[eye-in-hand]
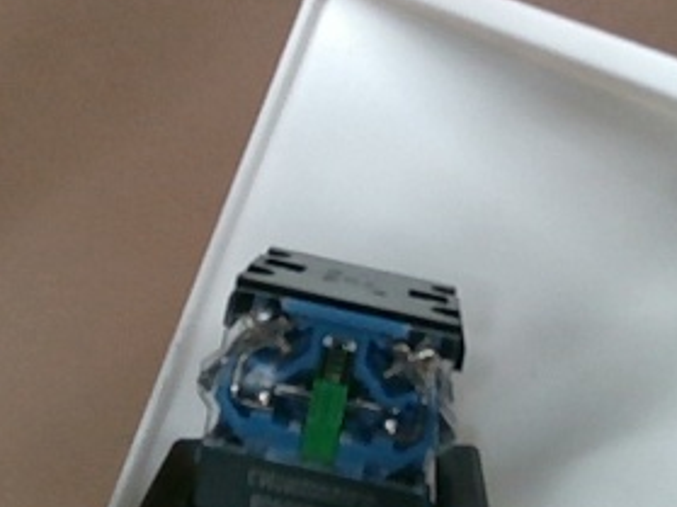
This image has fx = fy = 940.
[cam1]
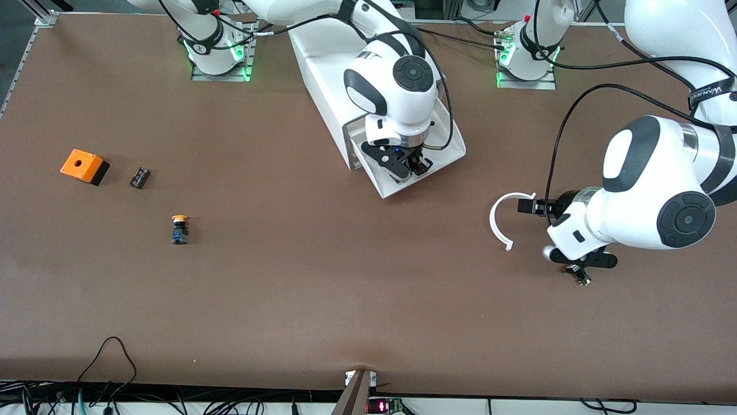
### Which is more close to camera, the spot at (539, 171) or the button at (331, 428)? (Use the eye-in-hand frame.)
The button at (331, 428) is closer to the camera.

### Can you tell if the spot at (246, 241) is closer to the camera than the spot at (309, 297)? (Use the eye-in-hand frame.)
Nope.

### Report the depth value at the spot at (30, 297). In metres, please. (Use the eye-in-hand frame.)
0.346m from the camera.

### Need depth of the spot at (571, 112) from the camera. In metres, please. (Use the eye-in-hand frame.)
The depth is 0.177m.

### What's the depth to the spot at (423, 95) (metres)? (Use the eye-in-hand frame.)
I'd say 0.182m.

